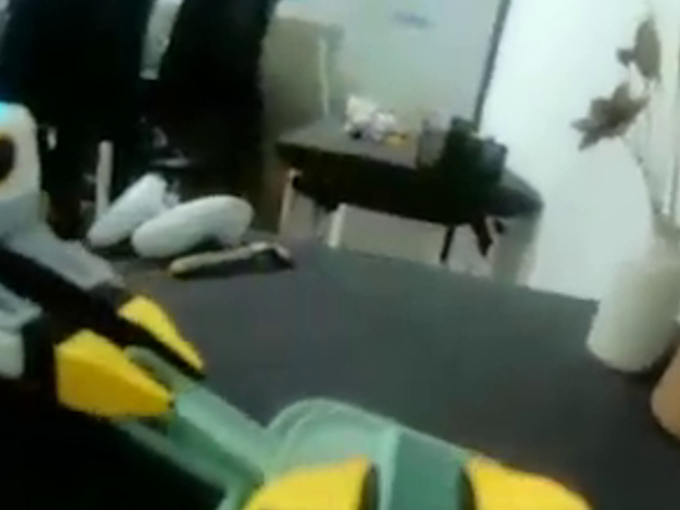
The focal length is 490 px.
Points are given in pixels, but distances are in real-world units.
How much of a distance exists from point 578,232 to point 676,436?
0.692m

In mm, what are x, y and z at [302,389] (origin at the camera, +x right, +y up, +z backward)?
(-25, -85, -305)

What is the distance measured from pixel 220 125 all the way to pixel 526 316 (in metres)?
0.801

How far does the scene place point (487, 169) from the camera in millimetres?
1148

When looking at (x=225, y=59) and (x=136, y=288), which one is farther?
(x=225, y=59)

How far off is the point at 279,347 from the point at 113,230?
0.216 metres

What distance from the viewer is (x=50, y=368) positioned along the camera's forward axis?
167 millimetres

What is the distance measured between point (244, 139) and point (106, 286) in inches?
34.40

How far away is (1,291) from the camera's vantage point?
0.176m

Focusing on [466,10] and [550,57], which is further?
[466,10]

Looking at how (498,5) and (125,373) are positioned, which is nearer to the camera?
(125,373)

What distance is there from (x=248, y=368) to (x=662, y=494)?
280 mm

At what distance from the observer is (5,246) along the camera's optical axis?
0.664 ft

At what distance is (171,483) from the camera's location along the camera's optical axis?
21.3cm

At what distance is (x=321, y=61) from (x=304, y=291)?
2.099 meters

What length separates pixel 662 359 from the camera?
404 mm

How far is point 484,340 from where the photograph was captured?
40.4cm

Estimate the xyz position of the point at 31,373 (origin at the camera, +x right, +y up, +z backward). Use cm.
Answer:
(-12.8, -4.9, -16.8)

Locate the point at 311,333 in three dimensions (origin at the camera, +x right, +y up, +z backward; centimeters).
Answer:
(-2.2, -6.0, -37.3)

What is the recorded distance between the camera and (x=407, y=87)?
7.396 ft

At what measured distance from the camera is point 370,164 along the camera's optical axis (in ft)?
3.896

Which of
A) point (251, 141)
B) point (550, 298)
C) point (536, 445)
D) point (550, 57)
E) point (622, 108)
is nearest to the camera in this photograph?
point (536, 445)

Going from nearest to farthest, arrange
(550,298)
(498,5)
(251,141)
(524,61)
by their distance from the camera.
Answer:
(550,298), (251,141), (524,61), (498,5)
